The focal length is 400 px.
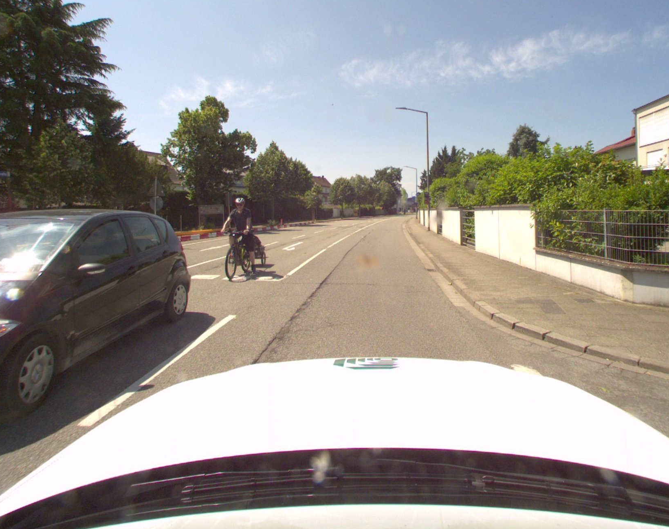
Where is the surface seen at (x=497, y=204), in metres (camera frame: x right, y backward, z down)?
(4.92, -11.45, -1.77)

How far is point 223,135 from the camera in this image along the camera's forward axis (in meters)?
34.4

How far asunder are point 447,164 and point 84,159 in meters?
63.1

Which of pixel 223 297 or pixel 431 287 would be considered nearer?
pixel 223 297

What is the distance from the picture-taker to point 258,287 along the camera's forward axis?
821 cm

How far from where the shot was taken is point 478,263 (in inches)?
421

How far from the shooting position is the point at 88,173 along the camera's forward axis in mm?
22583

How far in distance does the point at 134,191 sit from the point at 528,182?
91.3 feet

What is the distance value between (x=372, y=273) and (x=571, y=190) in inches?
191

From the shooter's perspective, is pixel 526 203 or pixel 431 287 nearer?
pixel 431 287

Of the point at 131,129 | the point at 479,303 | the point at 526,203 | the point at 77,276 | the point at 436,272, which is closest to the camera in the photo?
the point at 77,276

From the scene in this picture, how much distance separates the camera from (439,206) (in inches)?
957

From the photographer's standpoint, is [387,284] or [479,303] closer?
[479,303]

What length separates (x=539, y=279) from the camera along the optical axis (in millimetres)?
8027

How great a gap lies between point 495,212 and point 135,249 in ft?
32.1

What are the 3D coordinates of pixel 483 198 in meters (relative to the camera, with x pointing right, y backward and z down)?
(4.95, -12.65, -2.16)

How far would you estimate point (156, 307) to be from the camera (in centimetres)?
548

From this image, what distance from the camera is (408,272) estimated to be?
1033 centimetres

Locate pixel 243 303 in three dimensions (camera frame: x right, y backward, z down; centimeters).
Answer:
(-152, -691, 61)

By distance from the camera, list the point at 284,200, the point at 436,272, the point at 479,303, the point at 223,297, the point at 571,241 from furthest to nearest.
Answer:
1. the point at 284,200
2. the point at 436,272
3. the point at 571,241
4. the point at 223,297
5. the point at 479,303

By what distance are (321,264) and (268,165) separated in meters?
33.8

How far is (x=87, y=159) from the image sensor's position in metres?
22.1

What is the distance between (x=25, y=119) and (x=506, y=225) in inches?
1161
